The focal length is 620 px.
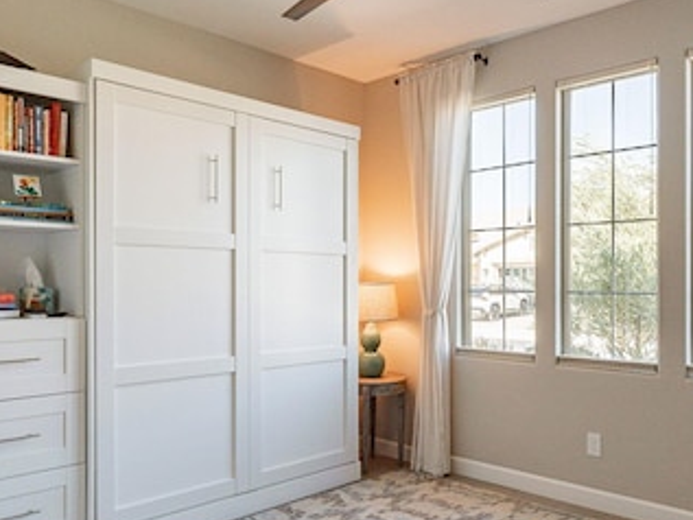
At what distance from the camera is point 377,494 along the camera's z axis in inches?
147

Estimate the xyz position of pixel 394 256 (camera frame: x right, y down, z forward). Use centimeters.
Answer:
(37, -2, 461)

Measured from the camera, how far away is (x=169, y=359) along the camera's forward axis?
323 centimetres

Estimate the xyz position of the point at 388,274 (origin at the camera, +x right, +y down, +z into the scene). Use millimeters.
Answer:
(329, 114, 4660)

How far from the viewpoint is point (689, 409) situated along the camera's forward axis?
119 inches

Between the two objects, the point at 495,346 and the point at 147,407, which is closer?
the point at 147,407

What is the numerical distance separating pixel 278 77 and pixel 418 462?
2.78m

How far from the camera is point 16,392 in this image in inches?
110

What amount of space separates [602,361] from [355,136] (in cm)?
209

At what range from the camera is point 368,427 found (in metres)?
4.32

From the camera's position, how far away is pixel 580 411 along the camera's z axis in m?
3.47

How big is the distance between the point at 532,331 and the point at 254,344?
169cm

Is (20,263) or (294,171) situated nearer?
(20,263)

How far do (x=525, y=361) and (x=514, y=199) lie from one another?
1.03 meters

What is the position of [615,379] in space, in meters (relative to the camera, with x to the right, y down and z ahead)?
(1.50, 0.67, 3.33)

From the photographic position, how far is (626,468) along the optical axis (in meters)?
3.26

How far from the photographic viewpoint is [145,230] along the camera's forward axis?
124 inches

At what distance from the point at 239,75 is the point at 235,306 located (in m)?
1.58

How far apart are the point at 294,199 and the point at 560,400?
78.4 inches

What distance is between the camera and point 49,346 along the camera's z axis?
114 inches

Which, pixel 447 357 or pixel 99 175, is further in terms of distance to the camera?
pixel 447 357
